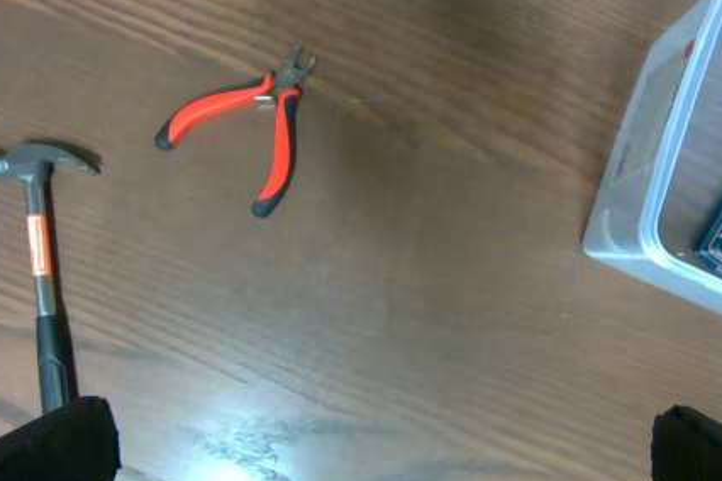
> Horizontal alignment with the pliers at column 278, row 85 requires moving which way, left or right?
left
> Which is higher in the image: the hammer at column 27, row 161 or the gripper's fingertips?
the hammer at column 27, row 161
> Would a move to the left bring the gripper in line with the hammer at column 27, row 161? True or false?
true
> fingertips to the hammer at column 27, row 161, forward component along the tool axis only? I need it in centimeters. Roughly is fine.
24 centimetres
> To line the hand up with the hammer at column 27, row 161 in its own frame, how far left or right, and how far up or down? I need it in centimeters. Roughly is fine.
left: 21 centimetres, down: 3 centimetres
